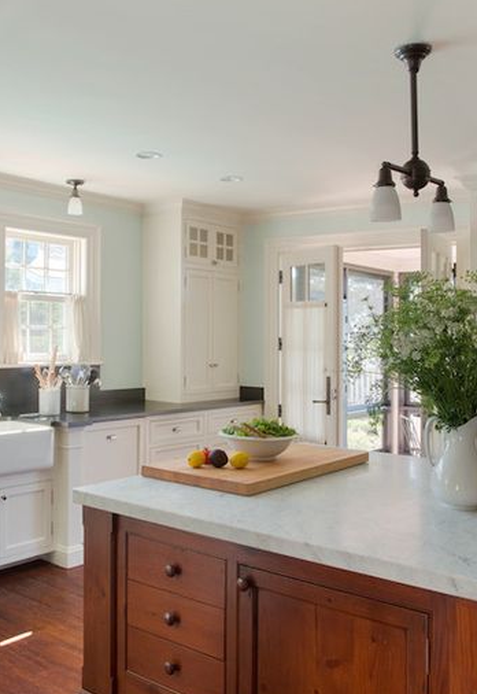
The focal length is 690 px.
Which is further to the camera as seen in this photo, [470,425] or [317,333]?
[317,333]

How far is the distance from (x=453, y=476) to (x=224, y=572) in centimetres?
71

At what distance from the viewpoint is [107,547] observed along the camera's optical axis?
2194 millimetres

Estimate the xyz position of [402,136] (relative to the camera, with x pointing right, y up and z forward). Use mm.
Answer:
(884, 1134, 3872)

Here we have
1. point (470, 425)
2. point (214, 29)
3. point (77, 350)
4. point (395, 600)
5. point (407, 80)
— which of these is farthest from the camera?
point (77, 350)

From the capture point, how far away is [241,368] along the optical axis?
606cm

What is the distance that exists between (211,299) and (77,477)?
2060 mm

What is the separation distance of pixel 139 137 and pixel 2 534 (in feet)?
7.81

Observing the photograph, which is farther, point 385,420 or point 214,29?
point 385,420

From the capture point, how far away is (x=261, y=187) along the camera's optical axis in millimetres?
5042

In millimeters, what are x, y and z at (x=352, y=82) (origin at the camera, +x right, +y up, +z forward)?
(493, 1138, 3101)

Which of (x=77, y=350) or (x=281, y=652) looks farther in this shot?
(x=77, y=350)

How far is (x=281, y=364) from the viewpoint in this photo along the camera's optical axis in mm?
5806

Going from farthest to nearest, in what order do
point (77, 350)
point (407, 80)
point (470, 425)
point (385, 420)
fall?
point (385, 420)
point (77, 350)
point (407, 80)
point (470, 425)

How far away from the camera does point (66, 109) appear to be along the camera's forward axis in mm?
3399

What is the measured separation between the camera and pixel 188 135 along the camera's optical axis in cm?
381

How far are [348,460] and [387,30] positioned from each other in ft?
5.19

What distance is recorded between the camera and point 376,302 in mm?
7571

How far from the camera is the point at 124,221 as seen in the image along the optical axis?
5.57 metres

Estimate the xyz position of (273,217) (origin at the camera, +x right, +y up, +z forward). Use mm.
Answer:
(291, 1084, 5929)

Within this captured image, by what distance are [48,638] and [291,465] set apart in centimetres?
153

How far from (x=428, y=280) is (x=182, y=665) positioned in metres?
1.36

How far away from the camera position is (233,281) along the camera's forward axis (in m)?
5.98
